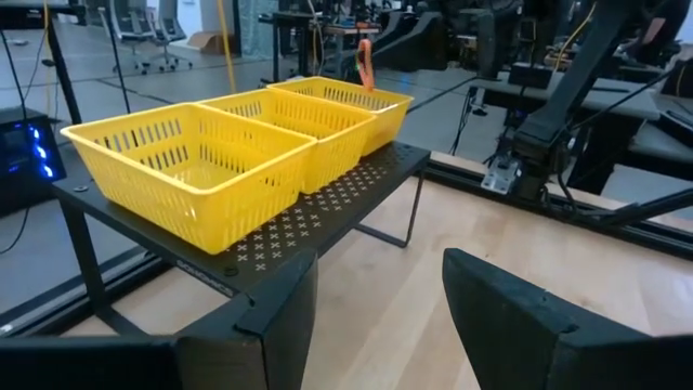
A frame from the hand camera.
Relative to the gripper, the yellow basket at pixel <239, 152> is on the left.
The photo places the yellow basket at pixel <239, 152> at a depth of 313 mm.
